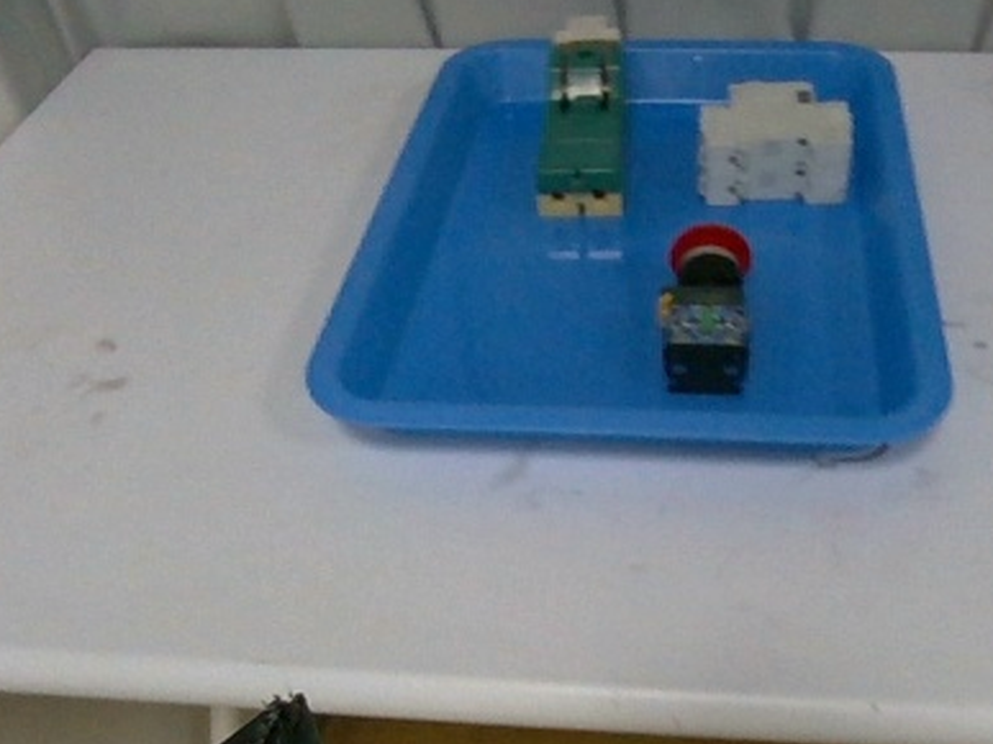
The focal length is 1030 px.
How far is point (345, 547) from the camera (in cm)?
41.3
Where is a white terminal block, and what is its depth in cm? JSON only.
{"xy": [771, 147], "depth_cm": 52.3}
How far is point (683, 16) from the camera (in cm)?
65.0
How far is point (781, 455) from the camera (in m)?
0.43
